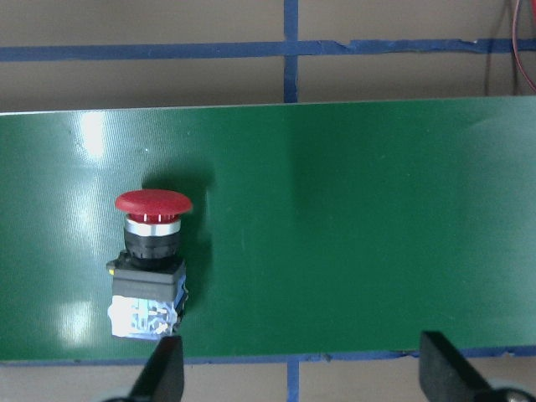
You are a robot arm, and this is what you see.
**With respect to the gripper, is the red button at pixel x=152, y=260 located on the left or on the right? Reply in plain English.**
Easy: left.

**Suppose you drive the end effector forward by 80 mm. Would you still come up short of the red button at pixel x=152, y=260?**
No.

